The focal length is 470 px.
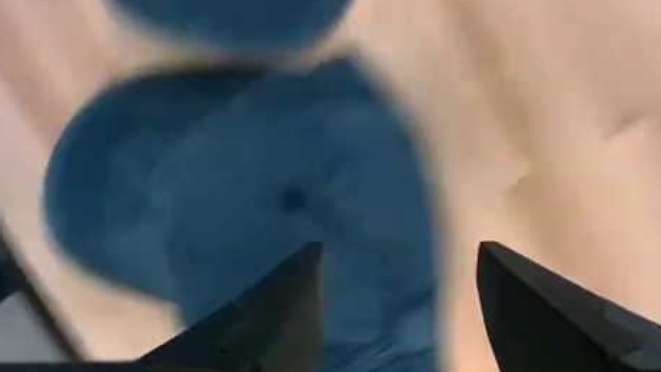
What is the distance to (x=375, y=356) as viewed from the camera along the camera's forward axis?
272mm

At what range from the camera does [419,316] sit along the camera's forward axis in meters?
0.258

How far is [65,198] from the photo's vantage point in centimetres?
28.4

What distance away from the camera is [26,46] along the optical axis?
0.956 ft

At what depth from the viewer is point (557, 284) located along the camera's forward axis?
8.0cm

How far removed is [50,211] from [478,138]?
24.9cm

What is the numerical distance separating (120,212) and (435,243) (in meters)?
0.184

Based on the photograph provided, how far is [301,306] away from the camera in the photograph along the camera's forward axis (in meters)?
0.079

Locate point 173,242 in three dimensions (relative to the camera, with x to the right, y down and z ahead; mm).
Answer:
(-90, 33, 278)

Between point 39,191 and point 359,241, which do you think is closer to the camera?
point 359,241

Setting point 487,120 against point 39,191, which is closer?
point 487,120

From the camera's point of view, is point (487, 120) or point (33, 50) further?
point (33, 50)

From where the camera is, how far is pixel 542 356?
75mm

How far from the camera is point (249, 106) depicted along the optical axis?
25.7 cm

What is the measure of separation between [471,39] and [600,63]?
0.062 metres

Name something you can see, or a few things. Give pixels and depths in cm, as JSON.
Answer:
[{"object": "blue hat", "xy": [255, 232], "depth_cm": 26.0}]

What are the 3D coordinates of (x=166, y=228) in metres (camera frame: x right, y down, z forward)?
(-0.094, 0.024, 0.277)

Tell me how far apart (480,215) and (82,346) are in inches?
11.15
